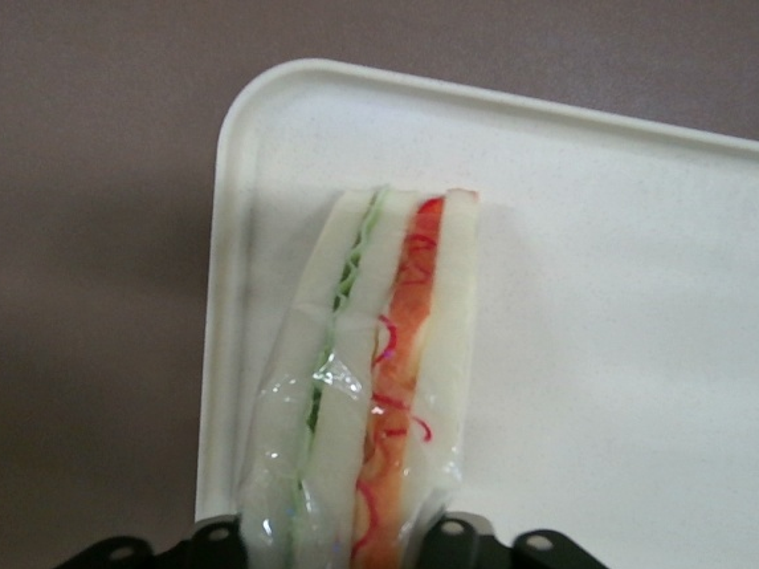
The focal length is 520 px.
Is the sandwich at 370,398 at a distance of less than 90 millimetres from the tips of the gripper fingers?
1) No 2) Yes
2
